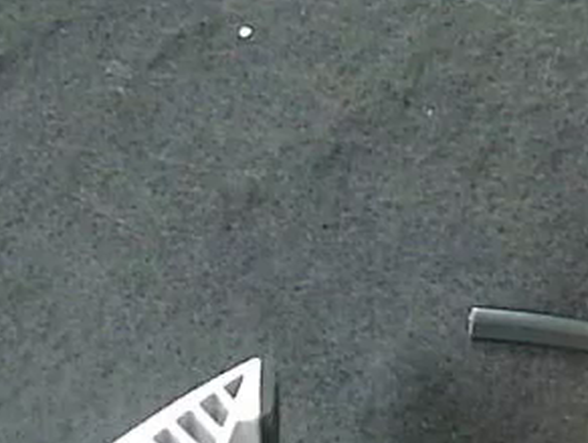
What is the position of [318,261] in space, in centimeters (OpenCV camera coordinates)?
(0.5, 0.8, 18.9)

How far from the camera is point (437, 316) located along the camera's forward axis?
17.7cm

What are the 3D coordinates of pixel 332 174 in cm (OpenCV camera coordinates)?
(0.8, -1.0, 19.3)

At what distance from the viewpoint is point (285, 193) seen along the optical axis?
19.6 centimetres

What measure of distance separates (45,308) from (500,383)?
10.4 centimetres

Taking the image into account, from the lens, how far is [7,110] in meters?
0.229

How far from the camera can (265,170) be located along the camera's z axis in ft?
0.653

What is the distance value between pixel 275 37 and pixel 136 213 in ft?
0.166

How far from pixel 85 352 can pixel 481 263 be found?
0.089 meters

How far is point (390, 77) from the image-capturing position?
0.194 m

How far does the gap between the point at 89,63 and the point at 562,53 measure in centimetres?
11.1

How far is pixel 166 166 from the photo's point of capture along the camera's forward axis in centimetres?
20.8

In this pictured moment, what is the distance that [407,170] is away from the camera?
0.187m

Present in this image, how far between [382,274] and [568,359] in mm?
40

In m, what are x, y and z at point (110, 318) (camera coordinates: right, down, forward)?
(-0.041, 0.021, 0.203)

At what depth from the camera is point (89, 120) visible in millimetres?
219

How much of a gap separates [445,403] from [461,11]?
3.22 inches

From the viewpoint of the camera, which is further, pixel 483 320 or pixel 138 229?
pixel 138 229

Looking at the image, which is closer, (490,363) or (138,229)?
(490,363)

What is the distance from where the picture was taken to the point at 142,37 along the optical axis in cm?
22.0
